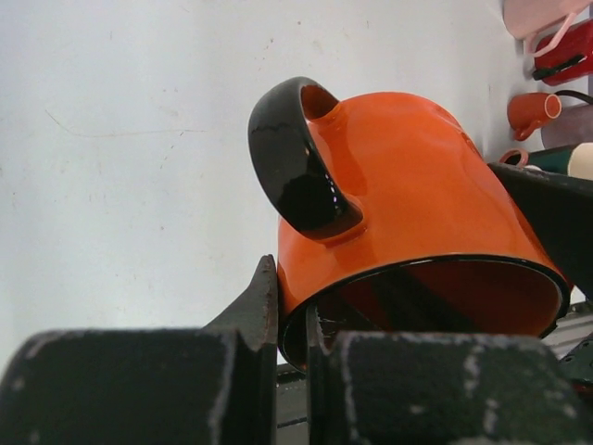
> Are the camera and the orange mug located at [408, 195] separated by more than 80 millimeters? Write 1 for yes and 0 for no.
1
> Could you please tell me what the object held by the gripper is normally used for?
Drinking hot beverages
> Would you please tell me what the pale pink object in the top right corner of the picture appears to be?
It appears to be a pale pink mug, partly out of view.
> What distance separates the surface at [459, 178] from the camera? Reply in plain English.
Roughly 110 millimeters from the viewpoint.
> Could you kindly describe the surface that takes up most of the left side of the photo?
A white, lightly scratched surface
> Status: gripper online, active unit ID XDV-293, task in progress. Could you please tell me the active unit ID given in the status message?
XDV-293
